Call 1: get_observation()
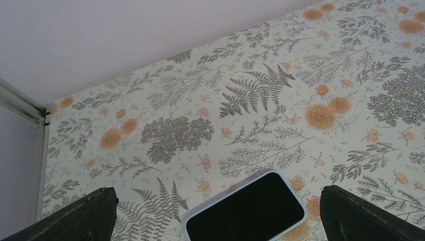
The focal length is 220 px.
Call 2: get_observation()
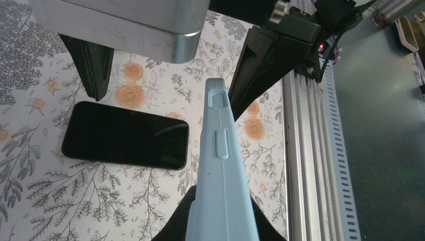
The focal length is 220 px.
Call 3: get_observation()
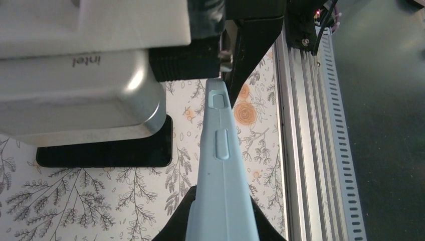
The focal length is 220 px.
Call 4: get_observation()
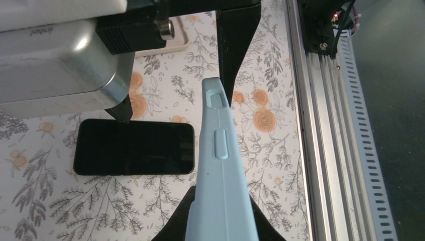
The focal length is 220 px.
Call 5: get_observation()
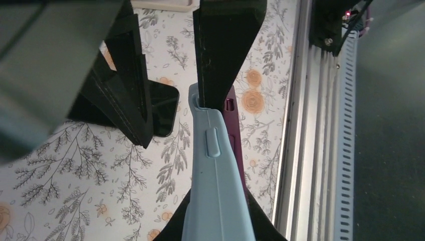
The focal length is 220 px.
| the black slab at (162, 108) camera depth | 288 millimeters |
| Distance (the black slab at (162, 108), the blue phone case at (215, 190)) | 244 millimeters |
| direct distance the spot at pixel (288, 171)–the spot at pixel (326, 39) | 269 millimeters |
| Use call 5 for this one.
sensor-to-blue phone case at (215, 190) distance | 55 millimeters |
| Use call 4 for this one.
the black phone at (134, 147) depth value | 282 millimeters |
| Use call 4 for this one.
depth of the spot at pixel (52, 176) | 255 millimeters |
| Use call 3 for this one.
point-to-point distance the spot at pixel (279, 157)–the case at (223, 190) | 307 millimeters |
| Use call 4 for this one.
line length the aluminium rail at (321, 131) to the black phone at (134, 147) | 302 millimeters |
